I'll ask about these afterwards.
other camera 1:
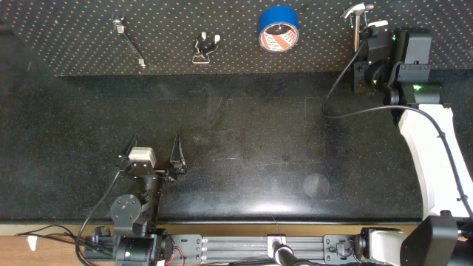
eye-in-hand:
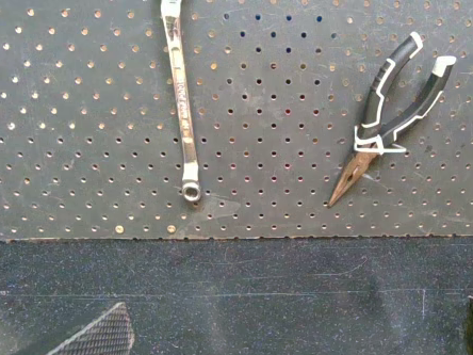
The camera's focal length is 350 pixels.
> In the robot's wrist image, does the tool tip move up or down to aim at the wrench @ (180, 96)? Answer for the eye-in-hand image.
up
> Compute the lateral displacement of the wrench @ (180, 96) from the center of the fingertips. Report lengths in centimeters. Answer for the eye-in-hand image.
left by 10.9
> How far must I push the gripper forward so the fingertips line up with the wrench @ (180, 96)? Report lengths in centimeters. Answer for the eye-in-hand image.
22.7
